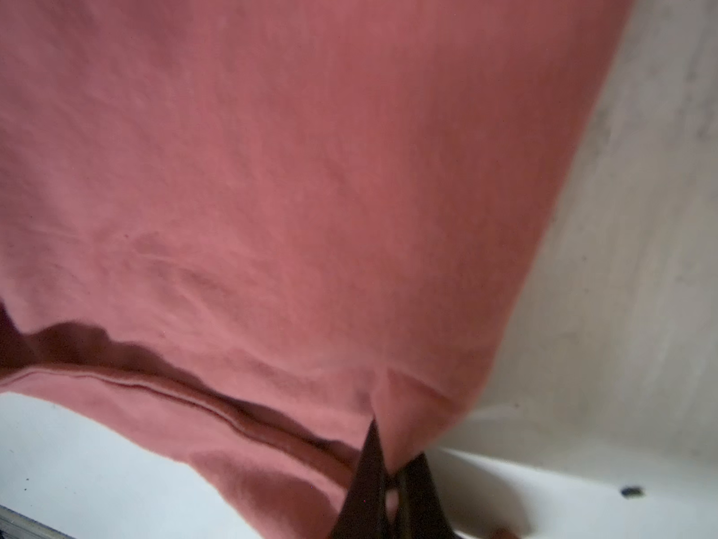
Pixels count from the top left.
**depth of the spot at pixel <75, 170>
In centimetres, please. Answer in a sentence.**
The spot at pixel <75, 170> has a depth from the camera of 8.8 centimetres.

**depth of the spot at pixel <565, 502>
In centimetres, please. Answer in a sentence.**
The spot at pixel <565, 502> has a depth from the camera of 8.3 centimetres.

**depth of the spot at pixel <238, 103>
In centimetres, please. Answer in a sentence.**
The spot at pixel <238, 103> has a depth from the camera of 6.3 centimetres.

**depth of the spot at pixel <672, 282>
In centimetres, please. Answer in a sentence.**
The spot at pixel <672, 282> has a depth from the camera of 5.2 centimetres.

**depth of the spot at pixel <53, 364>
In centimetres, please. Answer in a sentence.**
The spot at pixel <53, 364> has a depth from the camera of 13.7 centimetres.

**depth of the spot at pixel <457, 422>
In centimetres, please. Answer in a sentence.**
The spot at pixel <457, 422> has a depth from the camera of 8.1 centimetres.

